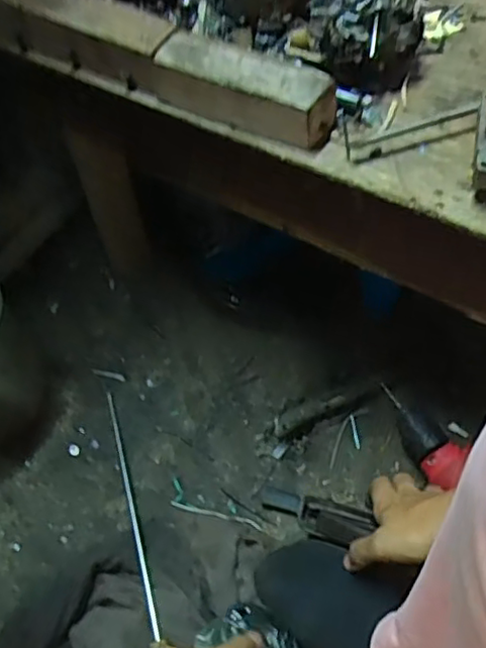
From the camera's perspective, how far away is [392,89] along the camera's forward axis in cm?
47.4

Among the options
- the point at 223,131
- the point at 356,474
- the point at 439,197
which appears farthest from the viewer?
the point at 356,474

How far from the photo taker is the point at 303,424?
681 millimetres

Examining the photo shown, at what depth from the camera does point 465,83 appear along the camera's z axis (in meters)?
0.47

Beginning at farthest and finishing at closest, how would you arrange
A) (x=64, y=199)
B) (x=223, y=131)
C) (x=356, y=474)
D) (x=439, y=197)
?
(x=64, y=199)
(x=356, y=474)
(x=223, y=131)
(x=439, y=197)

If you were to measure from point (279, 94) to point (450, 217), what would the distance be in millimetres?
137

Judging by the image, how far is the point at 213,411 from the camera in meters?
0.71

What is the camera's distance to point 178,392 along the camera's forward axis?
0.72 m

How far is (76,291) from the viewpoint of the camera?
80.9 cm

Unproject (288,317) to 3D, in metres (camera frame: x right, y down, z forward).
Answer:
(0.053, -0.007, 0.743)

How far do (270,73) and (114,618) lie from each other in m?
0.46

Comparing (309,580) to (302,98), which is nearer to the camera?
(302,98)

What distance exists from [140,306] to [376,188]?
1.384ft

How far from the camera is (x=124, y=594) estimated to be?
57.8 centimetres

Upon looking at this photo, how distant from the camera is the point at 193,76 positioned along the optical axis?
44.4 cm

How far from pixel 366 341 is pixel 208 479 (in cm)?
23.1

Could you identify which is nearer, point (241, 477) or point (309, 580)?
point (309, 580)

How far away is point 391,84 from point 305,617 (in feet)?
1.34

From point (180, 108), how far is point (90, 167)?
26.0 cm

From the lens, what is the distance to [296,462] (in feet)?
2.20

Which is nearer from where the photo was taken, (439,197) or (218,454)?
(439,197)

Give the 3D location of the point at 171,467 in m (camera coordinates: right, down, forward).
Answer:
(-0.075, 0.151, 0.675)

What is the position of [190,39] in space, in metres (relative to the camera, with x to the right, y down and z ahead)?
(-0.036, -0.196, 0.456)
